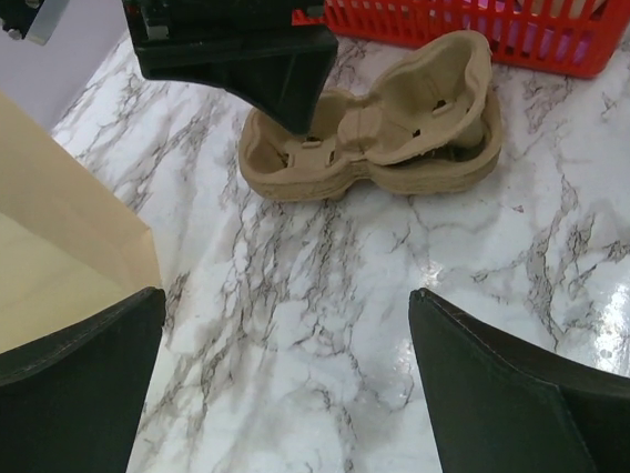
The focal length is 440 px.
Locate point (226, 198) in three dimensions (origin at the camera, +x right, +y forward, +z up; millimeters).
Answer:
(-92, 452, 40)

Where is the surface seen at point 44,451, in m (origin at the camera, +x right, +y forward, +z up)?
(-0.051, 0.080, -0.041)

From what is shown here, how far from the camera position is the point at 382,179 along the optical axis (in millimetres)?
350

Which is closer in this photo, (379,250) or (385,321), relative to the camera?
(385,321)

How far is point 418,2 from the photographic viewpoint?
415mm

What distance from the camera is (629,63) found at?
403 millimetres

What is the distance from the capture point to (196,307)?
1.307 ft

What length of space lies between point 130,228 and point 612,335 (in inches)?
15.93

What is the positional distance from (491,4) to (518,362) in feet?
1.27

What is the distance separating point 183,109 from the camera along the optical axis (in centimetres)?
53.9

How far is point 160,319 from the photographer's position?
146 mm

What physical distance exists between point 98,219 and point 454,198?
0.30m

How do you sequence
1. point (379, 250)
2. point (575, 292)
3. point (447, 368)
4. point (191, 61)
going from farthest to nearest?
point (379, 250), point (575, 292), point (191, 61), point (447, 368)

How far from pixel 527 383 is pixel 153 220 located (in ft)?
1.46

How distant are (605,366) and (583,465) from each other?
0.946 feet

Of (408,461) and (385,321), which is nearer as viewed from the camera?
(408,461)

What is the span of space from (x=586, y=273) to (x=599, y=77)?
200 millimetres

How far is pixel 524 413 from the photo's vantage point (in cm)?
7.3

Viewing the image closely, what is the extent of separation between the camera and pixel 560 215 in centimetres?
35.2

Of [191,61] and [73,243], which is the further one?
[73,243]

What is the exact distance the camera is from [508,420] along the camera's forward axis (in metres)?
0.08

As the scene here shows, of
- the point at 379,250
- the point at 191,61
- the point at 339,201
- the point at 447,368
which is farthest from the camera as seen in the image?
the point at 339,201

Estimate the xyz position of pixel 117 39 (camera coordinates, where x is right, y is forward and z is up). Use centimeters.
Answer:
(-30.6, 66.3, 30.4)
